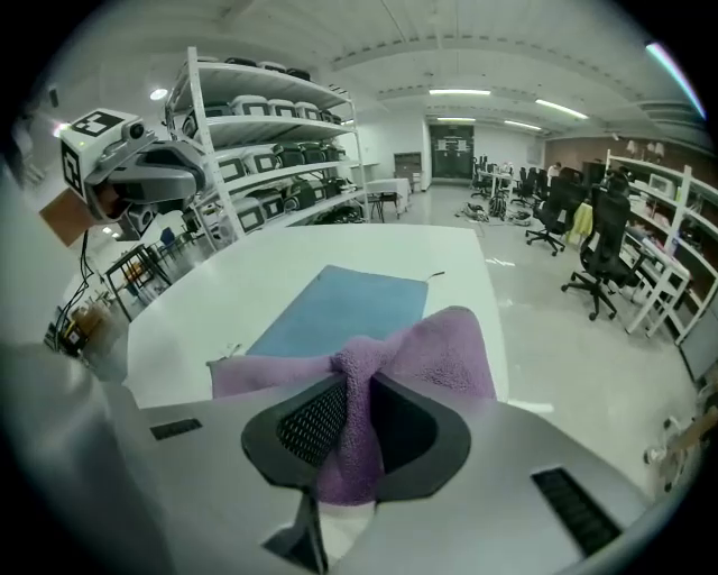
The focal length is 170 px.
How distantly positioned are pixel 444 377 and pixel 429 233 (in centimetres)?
31.0

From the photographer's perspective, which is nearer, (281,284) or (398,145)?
(281,284)

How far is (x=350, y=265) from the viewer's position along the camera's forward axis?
277 millimetres

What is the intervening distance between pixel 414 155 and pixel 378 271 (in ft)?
19.427

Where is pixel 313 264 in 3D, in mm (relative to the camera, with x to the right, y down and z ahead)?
(-84, -44, 301)

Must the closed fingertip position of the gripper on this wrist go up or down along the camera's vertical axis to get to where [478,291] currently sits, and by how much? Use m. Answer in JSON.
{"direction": "up", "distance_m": 0.049}

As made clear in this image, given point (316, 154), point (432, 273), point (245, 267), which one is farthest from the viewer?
point (316, 154)

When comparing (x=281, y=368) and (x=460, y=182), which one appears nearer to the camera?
(x=281, y=368)

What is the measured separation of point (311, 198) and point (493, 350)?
181.9 centimetres

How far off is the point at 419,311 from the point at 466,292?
0.073 metres

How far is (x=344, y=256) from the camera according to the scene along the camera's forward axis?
303 millimetres

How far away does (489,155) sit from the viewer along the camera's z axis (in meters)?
3.933

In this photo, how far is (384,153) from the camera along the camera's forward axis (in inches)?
177.09

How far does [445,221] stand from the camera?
8.524 feet

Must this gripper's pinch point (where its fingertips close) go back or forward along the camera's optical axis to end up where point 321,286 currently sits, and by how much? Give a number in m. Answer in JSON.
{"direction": "forward", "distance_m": 0.119}

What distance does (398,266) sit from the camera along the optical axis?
25.1 cm

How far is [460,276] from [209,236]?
1.724m

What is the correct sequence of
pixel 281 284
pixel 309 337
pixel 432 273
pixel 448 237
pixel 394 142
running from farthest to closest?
pixel 394 142, pixel 448 237, pixel 281 284, pixel 432 273, pixel 309 337

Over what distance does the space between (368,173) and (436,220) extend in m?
3.534

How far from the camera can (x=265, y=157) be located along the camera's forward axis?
1.024 m

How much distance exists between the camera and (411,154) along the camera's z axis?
4267mm

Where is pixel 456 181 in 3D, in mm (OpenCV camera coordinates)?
(3607, -4002, 5202)

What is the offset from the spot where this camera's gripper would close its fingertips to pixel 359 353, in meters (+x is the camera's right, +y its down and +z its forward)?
(0.007, -0.012, -0.002)

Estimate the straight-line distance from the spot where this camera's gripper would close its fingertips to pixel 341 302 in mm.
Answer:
100

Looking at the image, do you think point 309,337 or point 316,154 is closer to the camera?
point 309,337

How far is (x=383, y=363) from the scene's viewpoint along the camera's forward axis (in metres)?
0.106

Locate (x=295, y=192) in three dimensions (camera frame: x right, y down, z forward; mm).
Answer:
(-576, -869, 1361)
